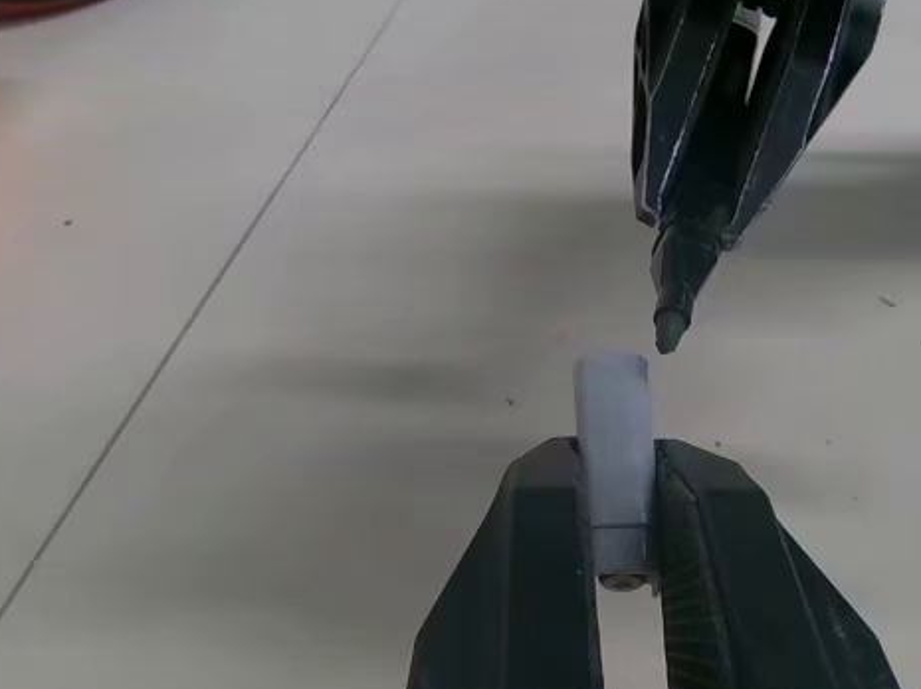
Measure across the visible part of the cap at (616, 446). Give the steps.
Actual size ~ 2.9 cm
Endpoints: (609, 353), (627, 589)
Size in pixels = sqrt((627 - 609)**2 + (589 - 353)**2) = 237 px
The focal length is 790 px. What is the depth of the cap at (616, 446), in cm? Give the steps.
Distance = focal length * actual size / size in pixels = 790 * 2.9 / 237 = 9.7 cm
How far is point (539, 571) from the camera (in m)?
0.069
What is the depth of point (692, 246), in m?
0.108
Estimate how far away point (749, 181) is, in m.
0.105
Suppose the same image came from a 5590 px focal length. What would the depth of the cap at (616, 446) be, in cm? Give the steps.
Distance = focal length * actual size / size in pixels = 5590 * 2.9 / 237 = 68.4 cm
